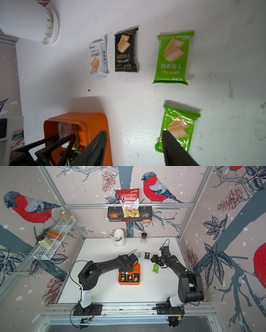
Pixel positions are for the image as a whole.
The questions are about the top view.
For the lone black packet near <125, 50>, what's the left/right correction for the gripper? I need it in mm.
left 17 mm
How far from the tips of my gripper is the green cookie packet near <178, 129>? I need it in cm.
roughly 8.8 cm
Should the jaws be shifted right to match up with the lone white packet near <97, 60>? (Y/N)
N
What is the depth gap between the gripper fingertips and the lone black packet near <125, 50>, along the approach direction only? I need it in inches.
roughly 5.0 in
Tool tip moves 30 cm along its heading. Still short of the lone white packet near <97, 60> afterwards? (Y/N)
N
